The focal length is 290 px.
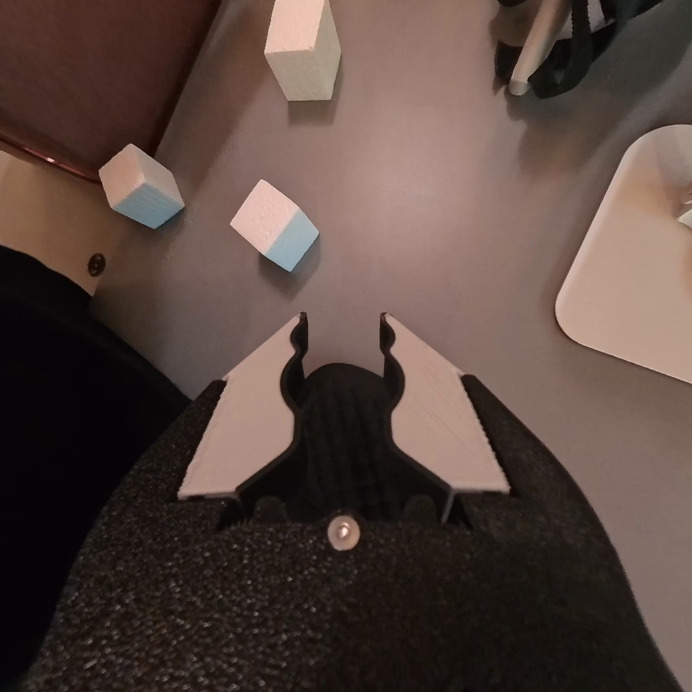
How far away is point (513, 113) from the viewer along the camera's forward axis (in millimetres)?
240

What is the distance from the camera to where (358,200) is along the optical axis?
27.3cm

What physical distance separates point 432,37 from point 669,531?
1.420 ft

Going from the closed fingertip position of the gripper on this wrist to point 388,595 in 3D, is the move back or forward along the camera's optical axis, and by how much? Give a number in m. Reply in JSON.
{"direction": "back", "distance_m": 0.109}

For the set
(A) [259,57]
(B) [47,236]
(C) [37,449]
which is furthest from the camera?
(B) [47,236]

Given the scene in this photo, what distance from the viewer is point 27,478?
0.19 meters

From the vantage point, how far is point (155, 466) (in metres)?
0.07

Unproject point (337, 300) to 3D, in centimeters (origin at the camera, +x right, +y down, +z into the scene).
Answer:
(-0.8, -4.2, 27.3)

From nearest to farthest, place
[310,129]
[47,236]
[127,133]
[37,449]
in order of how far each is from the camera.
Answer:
[37,449] → [310,129] → [127,133] → [47,236]

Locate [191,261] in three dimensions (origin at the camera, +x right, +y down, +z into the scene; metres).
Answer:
(-0.173, -0.094, 0.324)

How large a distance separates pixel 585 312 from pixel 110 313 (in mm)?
484

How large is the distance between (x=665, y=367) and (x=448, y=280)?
0.16 m

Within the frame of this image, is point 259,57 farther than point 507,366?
Yes

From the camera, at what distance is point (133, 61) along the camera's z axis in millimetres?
314

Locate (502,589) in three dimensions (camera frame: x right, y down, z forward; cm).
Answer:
(2.4, 3.8, 4.5)

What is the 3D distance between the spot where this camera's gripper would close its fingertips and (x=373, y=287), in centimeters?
12.1

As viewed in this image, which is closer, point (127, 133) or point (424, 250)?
point (424, 250)

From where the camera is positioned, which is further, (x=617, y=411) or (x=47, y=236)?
(x=47, y=236)

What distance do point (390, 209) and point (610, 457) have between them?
0.848 ft

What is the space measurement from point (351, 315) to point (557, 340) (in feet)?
0.54

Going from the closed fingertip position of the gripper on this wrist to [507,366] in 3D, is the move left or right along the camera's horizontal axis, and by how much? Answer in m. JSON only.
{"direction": "right", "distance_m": 0.128}

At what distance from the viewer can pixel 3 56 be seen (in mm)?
246

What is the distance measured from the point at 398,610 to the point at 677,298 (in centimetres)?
28.1

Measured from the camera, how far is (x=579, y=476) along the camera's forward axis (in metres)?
0.21

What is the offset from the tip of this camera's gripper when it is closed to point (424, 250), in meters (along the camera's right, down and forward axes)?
(0.069, -0.069, 0.101)

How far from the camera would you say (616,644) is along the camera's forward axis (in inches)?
1.68

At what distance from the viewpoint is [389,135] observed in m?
0.27
